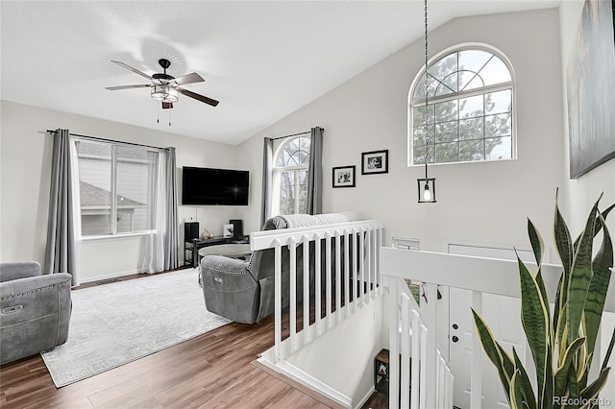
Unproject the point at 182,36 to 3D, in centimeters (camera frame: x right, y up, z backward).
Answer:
(-134, 180, -304)

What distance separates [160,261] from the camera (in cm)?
519

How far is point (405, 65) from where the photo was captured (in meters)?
3.92

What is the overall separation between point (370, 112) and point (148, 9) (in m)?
2.91

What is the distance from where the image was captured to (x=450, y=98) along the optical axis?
3.63 meters

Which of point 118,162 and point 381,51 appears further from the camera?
point 118,162

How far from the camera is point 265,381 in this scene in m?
2.08

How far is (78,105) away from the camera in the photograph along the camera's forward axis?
413 centimetres

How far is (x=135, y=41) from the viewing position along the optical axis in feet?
9.90

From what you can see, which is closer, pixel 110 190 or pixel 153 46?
pixel 153 46

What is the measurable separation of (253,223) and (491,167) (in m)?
4.44

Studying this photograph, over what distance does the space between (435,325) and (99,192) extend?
5437 mm

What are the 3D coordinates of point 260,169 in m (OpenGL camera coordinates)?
(-0.98, 0.74, -6.01)

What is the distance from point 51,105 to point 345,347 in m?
5.11

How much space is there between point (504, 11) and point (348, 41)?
1.73 meters

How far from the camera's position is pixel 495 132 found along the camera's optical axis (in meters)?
3.33

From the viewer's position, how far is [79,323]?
302 centimetres

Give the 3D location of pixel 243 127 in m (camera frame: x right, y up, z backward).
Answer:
(-1.26, 1.52, -5.62)

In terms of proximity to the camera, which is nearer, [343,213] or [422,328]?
[422,328]

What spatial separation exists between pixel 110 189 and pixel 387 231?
15.1 feet

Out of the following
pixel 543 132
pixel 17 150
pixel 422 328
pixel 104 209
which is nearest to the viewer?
pixel 422 328

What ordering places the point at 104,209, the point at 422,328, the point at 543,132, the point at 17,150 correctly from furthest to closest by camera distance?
the point at 104,209, the point at 17,150, the point at 543,132, the point at 422,328

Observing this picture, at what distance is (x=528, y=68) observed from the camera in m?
3.07
